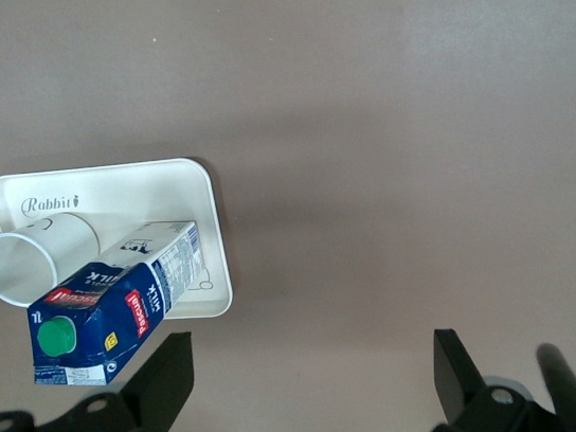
The approach-axis offset between the TCP and the carton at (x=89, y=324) is eighteen centimetres.
Relative to the end effector, the carton falls on the left.
